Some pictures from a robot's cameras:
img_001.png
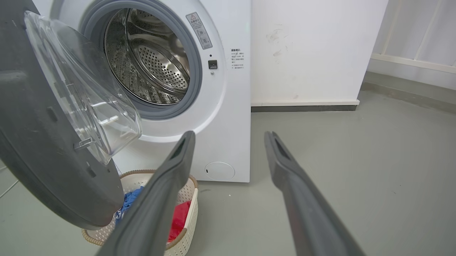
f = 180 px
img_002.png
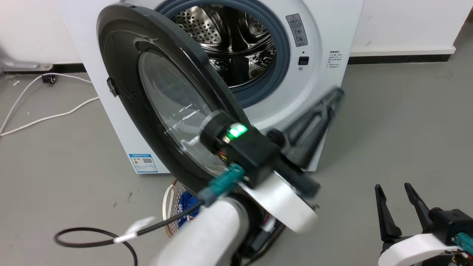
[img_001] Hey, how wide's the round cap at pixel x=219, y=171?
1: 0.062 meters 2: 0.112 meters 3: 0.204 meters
2: 0.112 meters
